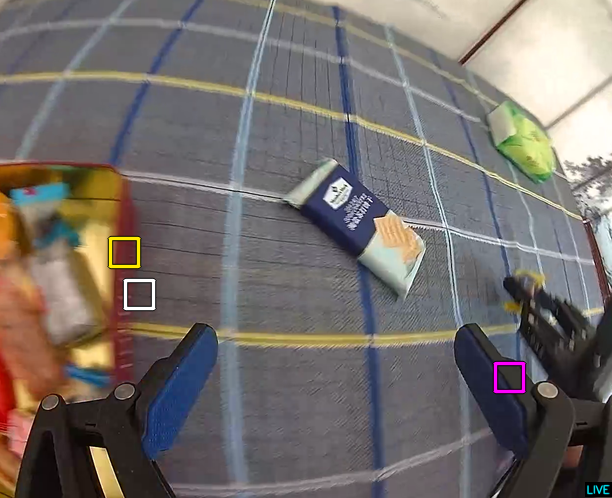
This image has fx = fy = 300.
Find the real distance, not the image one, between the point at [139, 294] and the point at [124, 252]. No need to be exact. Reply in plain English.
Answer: Straight-line distance, the point at [139, 294] to the point at [124, 252]: 4 cm.
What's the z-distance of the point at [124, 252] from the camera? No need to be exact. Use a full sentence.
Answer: The estimated depth of the point at [124, 252] from the camera is 15 cm.
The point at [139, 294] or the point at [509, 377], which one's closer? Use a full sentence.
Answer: Of the point at [509, 377] and the point at [139, 294], the shallower in depth is the point at [509, 377].
